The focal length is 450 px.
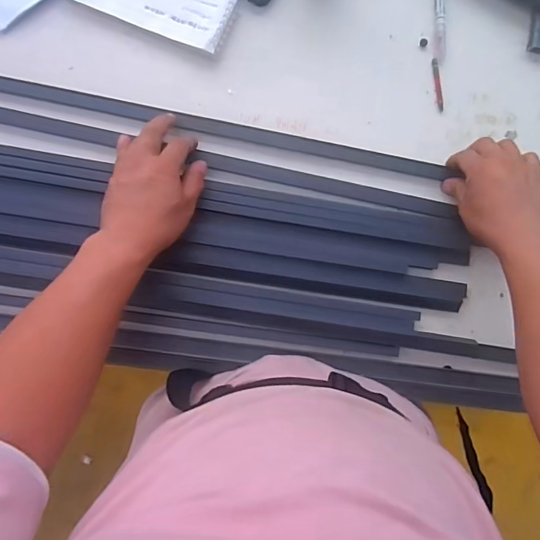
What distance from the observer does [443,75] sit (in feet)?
1.76

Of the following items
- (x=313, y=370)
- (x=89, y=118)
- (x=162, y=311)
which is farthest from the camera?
(x=89, y=118)

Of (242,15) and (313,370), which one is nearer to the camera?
(313,370)

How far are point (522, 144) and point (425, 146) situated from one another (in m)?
0.13

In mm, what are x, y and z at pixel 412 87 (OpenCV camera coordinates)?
(179, -229, 536)

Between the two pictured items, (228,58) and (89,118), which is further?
(89,118)

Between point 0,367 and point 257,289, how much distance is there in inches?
10.31

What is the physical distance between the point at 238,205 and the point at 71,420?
0.894 ft

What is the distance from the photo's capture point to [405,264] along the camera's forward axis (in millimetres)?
519

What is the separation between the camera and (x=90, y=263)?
41.8 centimetres

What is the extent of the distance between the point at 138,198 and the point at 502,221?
1.172 feet

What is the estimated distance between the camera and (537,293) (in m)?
0.40

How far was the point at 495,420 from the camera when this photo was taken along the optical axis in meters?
0.52

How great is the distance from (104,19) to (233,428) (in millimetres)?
485

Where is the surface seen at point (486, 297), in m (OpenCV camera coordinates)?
(0.257, 0.032, 0.520)

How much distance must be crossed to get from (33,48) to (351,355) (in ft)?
1.73

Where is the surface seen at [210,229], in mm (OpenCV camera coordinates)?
(-67, -48, 519)

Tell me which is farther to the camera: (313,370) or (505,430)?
(505,430)

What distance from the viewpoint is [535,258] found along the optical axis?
407 mm

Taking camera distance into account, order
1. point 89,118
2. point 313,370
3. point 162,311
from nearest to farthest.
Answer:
point 313,370, point 162,311, point 89,118

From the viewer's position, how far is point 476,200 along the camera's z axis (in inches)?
17.97

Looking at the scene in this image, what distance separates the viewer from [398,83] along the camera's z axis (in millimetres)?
537

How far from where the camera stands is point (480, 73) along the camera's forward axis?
1.760ft
